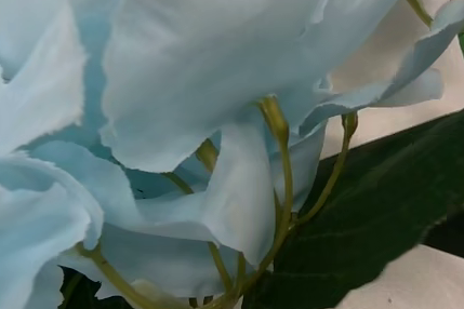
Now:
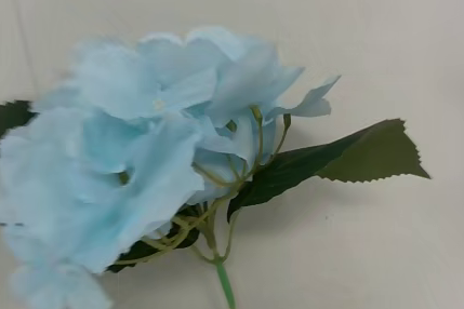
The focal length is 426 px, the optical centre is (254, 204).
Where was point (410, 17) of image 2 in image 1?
out of view
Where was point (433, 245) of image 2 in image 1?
out of view
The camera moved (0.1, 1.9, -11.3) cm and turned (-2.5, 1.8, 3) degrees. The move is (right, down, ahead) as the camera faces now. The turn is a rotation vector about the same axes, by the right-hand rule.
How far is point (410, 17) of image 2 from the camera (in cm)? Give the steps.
Match in image 1: out of view, so can't triangulate
Estimated depth ≈ 30.3 cm
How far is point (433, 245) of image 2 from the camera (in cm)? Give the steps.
Match in image 1: out of view, so can't triangulate
Estimated depth ≈ 32.7 cm
